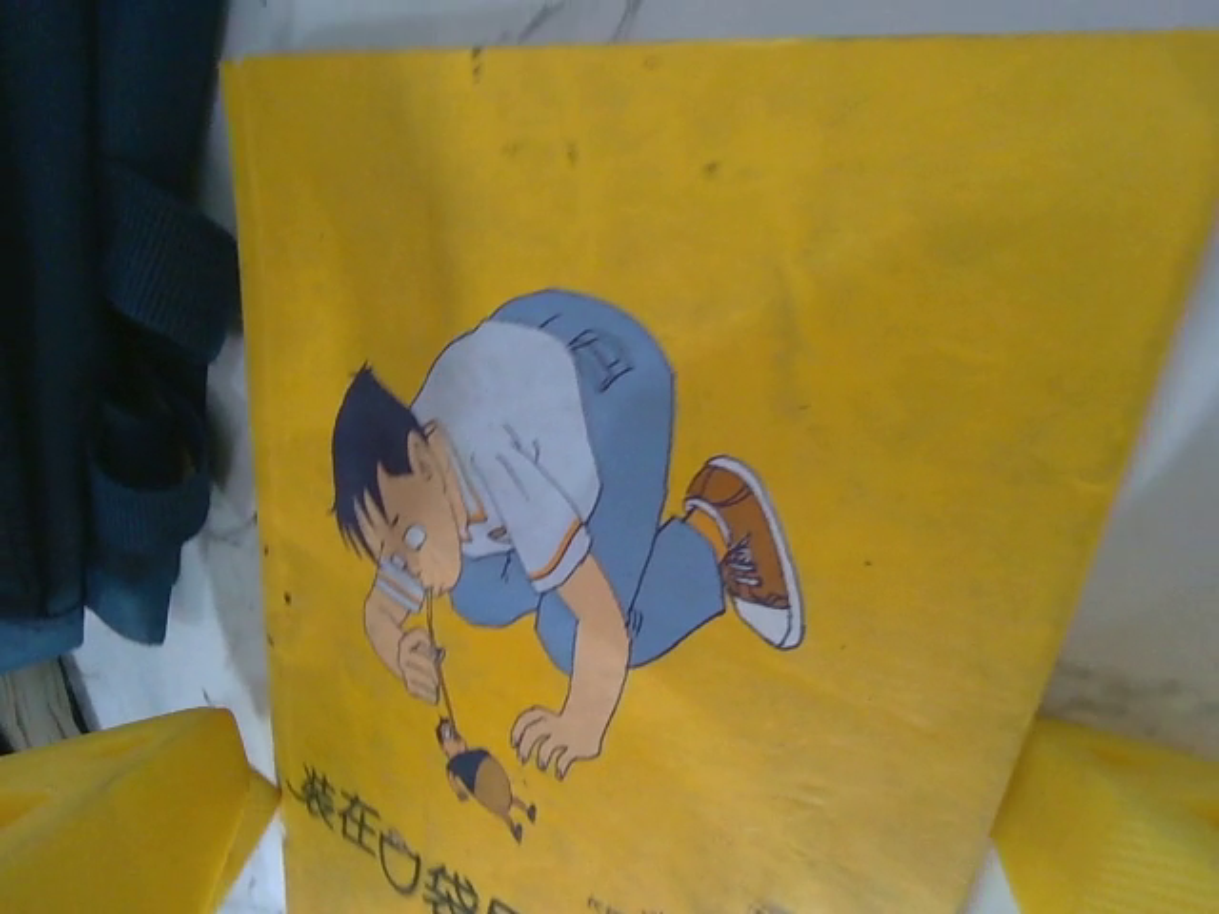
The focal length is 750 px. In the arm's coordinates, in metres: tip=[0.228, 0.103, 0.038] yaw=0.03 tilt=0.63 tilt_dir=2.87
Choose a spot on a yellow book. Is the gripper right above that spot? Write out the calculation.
Yellow book: pixel (699, 381)
Spot straight below the gripper: (677, 697)
Error right in the picture ~ 0.002 m
Error up in the picture ~ 0.045 m
Picture right, in the arm's axes = (cos(yaw), sin(yaw)) = (cos(0.03), sin(0.03)) = (1.000, 0.030)
Picture up, in the arm's axes = (-sin(yaw), cos(yaw)) = (-0.030, 1.000)
Move = error right * picture right + error up * picture up = 0.002 * (1.000, 0.030) + 0.045 * (-0.030, 1.000) = (0.001, 0.045) m
Target = tip + move = (0.228, 0.103) + (0.001, 0.045) = (0.229, 0.148) m
Distance to move = sqrt(0.001**2 + 0.045**2) = 0.045 m
Lined up (within 0.02 m)? 0.045 >= 0.02, so no
